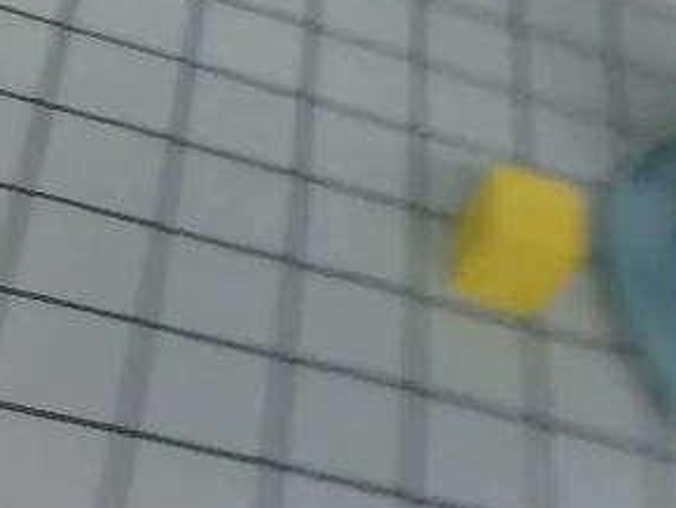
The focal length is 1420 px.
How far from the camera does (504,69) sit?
0.670m

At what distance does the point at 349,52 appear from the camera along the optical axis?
25.04 inches

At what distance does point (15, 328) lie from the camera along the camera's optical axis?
48.4 centimetres

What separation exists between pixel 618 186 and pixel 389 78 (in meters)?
0.114

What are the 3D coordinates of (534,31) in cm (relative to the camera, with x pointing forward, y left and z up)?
(69.6, -9.7, 11.0)

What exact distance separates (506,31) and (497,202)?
161 mm

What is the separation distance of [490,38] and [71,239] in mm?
256

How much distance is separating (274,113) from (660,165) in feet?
0.619

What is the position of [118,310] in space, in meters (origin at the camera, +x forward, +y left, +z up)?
(0.504, 0.077, -0.020)

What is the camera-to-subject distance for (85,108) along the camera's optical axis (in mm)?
557

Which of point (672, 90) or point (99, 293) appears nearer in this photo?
point (99, 293)

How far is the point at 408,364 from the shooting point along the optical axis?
0.539 m

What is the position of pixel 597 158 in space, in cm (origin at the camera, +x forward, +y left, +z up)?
(65.6, -12.0, 4.4)

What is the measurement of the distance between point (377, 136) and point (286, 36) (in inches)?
2.52

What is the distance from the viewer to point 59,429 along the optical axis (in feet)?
1.533

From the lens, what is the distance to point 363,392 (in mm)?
523

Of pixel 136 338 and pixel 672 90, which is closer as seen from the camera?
pixel 136 338

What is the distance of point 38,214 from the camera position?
517 millimetres

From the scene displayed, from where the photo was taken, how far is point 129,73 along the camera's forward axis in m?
0.577

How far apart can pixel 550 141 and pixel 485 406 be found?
16.0 centimetres
